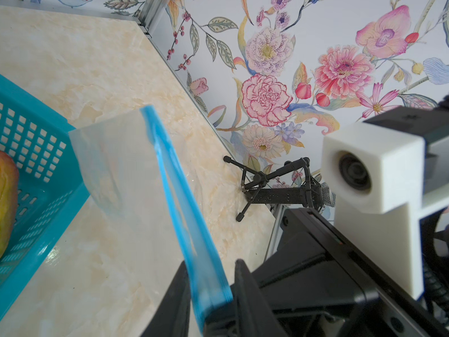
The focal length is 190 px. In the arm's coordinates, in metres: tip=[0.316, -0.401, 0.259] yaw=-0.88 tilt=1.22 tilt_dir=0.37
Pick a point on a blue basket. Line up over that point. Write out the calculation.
Blue basket: pixel (8, 98)
Going straight down, the gripper lands at: (214, 271)
Gap right in the image ≈ -0.148 m
Gap up in the image ≈ 0.142 m
Image right, in the arm's axes = (cos(yaw), sin(yaw)) = (cos(-0.88), sin(-0.88)) = (0.637, -0.771)
Image up, in the arm's axes = (-sin(yaw), cos(yaw)) = (0.771, 0.637)
Move = gap right * image right + gap up * image up = -0.148 * (0.637, -0.771) + 0.142 * (0.771, 0.637) = (0.015, 0.205) m
New position = tip + move = (0.316, -0.401) + (0.015, 0.205) = (0.331, -0.196) m
Length of the move = sqrt(0.015^2 + 0.205^2) = 0.206 m
Lined up to begin with (within 0.02 m)? 0.206 >= 0.02, so no
